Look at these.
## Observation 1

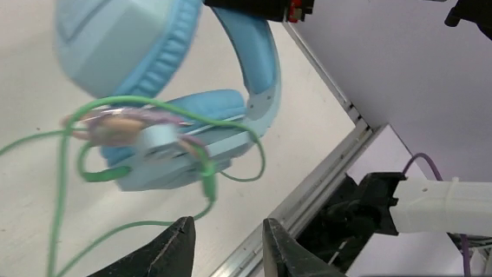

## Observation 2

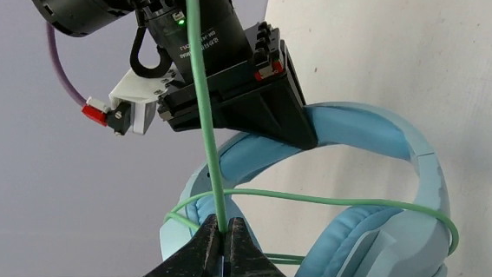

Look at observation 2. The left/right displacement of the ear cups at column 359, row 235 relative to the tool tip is 0.065 metres right.
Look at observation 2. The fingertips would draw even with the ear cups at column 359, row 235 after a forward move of 0.007 metres.
